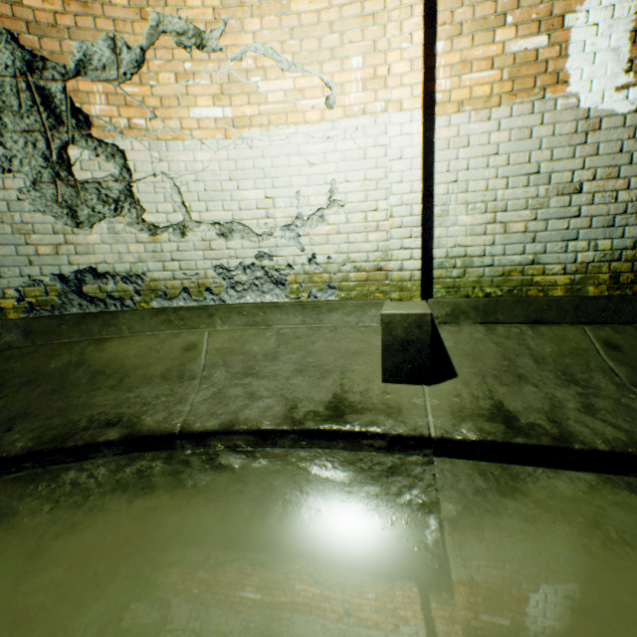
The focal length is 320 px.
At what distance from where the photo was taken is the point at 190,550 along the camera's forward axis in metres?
1.21

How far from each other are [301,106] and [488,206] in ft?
6.24

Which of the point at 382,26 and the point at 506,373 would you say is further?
the point at 382,26

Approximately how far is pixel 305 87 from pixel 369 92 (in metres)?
0.59

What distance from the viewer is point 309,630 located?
93 centimetres

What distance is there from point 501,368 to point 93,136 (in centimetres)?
396

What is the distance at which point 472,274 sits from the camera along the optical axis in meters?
2.89

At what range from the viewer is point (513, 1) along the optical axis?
2432 millimetres

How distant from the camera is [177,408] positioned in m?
2.17

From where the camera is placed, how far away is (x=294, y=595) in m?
1.03

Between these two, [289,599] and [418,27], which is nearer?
[289,599]

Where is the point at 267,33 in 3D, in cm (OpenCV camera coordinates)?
(-45, -250, 279)

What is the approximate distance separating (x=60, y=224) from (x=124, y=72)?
1.47m

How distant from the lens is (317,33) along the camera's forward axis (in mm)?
2760

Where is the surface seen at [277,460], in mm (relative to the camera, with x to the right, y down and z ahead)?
(-229, 787, 1767)

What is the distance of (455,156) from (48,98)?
353 centimetres

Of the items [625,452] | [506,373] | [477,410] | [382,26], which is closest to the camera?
[625,452]

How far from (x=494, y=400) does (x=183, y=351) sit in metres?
2.50

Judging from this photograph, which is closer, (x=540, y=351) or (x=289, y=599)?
(x=289, y=599)

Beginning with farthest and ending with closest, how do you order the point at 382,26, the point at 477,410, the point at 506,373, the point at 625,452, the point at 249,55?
the point at 249,55, the point at 382,26, the point at 506,373, the point at 477,410, the point at 625,452

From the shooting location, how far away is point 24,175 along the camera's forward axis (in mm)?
2746

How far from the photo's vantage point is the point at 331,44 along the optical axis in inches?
109

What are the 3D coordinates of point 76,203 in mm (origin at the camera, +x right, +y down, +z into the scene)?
(-2222, -1054, 2920)
